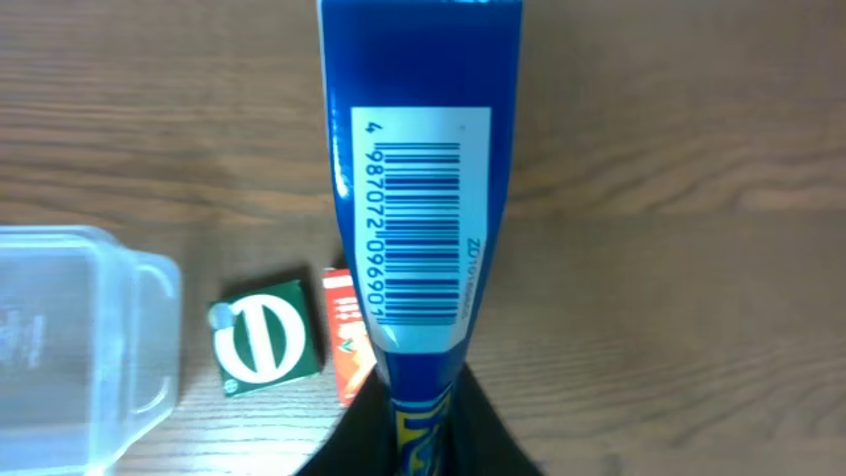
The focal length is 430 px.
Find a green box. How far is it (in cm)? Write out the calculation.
Location: (266, 355)
Endpoints: (215, 350), (308, 326)
Apparent size = sqrt((308 - 215)**2 + (350 - 326)**2) = 96 px
Actual size ~ 6.1 cm
Depth = focal length * actual size / apparent size = 430 * 6.1 / 96 = 27.3 cm
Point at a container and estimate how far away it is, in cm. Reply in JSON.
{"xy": [89, 291], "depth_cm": 29.4}
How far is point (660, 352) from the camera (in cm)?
32.5
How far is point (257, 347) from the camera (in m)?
0.277
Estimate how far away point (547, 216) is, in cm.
32.8
